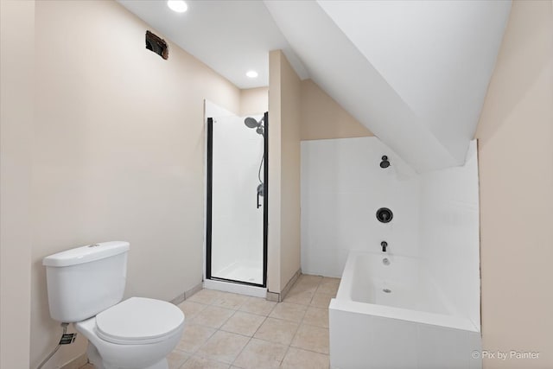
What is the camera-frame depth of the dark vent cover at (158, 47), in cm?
219.3
